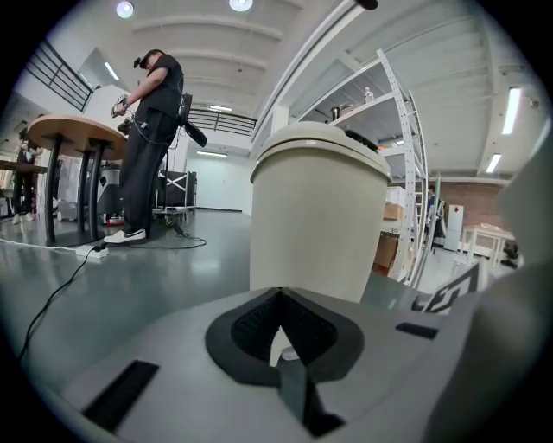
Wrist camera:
Which is at less depth: pixel [232, 138] or pixel [181, 240]? Tell me briefly.
Should be pixel [181, 240].
Which is at less depth: pixel [278, 183] or pixel [337, 166]? Tell me briefly.
Should be pixel [337, 166].
Which is at less depth: pixel [224, 137] or pixel [179, 206]? Tell me briefly.
Should be pixel [179, 206].
how far away is pixel [341, 240] from the camera in this shot
Tell me briefly.
Close to 131 mm.
Distance of pixel [179, 206] relative to pixel [224, 137]? Answer in a sentence.
I get 2892 mm.
How far from pixel [181, 240] is pixel [341, 240]? Tell me briefly.
Approximately 1124 mm.
Straight-line distance, pixel [278, 183] to pixel [337, 166]? Answer in a sentence.
I'd say 66 mm.
